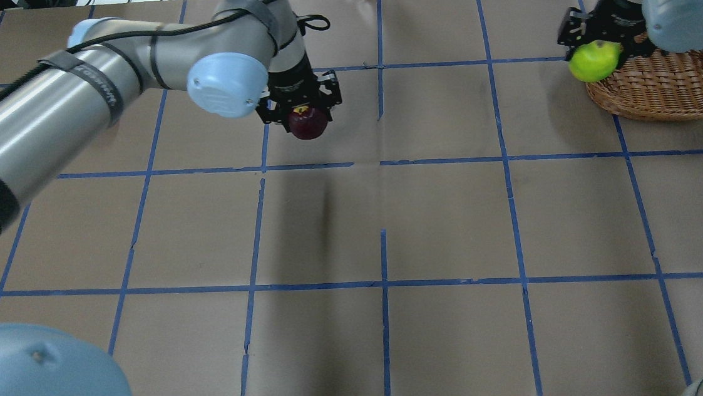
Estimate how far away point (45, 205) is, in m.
0.89
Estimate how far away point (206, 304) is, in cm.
78.7
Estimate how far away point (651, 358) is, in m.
0.72
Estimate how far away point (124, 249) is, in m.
0.84
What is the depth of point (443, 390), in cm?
70.8
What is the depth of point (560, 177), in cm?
85.3
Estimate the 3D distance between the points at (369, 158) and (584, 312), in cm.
47.7
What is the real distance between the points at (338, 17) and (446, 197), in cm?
51.6
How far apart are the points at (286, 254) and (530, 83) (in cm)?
62.2
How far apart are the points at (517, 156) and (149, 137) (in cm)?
77.3
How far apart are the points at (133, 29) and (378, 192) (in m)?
0.51
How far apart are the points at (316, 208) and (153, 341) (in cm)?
36.6
